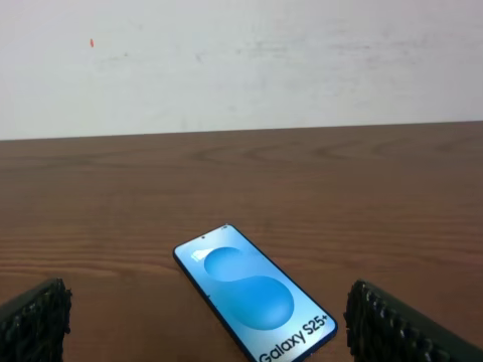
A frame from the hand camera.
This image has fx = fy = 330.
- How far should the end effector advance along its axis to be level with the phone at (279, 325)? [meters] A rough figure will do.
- 0.11 m
